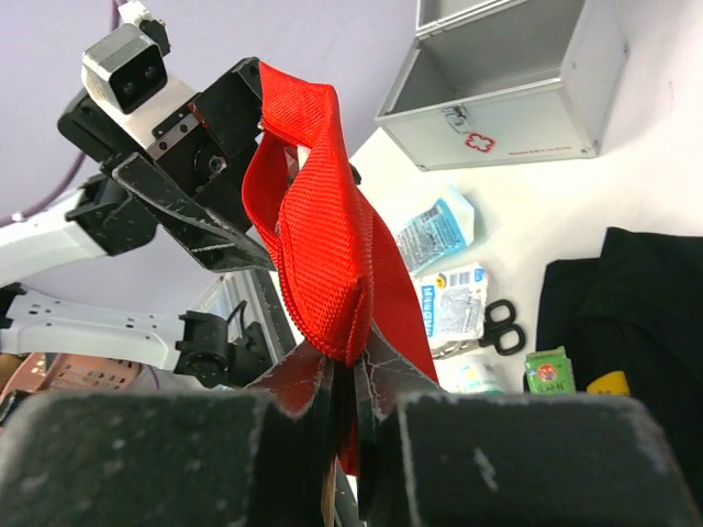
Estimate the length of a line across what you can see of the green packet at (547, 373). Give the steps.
Actual span ~ 3.5 cm
Edges: (528, 377), (571, 369)
Span in pixels = sqrt((571 - 528)**2 + (377 - 369)**2) = 44 px
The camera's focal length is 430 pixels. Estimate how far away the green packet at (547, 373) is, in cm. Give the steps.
Depth = focal length * actual span / span in pixels = 430 * 3.5 / 44 = 34.2 cm
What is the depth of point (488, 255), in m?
0.502
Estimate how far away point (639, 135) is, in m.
0.449
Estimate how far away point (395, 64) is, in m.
0.792
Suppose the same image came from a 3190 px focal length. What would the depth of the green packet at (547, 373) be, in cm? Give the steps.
Depth = focal length * actual span / span in pixels = 3190 * 3.5 / 44 = 253.8 cm
